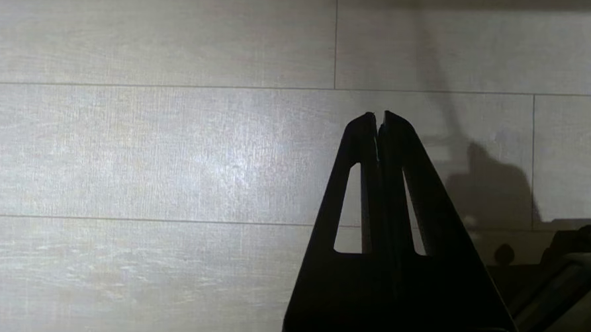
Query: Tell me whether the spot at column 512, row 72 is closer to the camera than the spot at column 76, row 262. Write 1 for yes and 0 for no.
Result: 1
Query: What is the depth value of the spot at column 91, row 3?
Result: Its depth is about 26.0in.
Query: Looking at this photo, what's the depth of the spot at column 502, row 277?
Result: Roughly 23.1in from the viewpoint.
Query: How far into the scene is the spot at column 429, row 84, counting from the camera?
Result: It's about 23.5in away.
